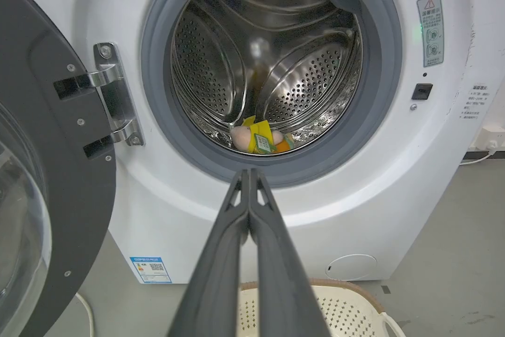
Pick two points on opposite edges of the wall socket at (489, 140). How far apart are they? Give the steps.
Real span ~ 10.4 cm
Endpoints: (485, 150), (497, 126)
Span in pixels = sqrt((497 - 485)**2 + (150 - 126)**2) = 27 px
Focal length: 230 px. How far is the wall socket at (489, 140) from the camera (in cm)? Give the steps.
Distance from the camera = focal length * real span / span in pixels = 230 * 10.4 / 27 = 88.6 cm
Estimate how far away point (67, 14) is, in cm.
23.6
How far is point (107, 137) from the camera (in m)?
0.293
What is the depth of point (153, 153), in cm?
35.8
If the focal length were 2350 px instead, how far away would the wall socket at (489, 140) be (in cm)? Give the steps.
Distance from the camera = focal length * real span / span in pixels = 2350 * 10.4 / 27 = 905.2 cm
